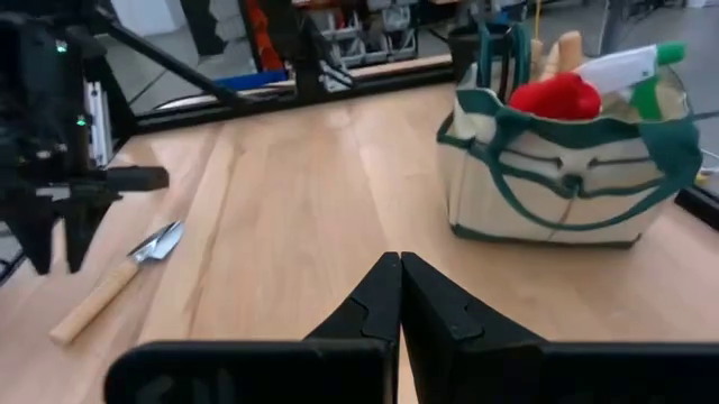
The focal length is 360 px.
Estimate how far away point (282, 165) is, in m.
0.541
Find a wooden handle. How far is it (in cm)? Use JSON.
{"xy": [570, 51], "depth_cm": 29.0}
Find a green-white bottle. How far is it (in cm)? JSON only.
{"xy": [629, 67], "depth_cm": 26.9}
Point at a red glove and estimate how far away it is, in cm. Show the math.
Position in the image: (557, 95)
Edges: (555, 73), (555, 118)
Apparent span = 118 - 73 = 45 px
Real span ~ 3.3 cm
Distance = focal length * real span / apparent span = 360 * 3.3 / 45 = 26.4 cm
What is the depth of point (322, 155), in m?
0.551
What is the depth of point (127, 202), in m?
0.510
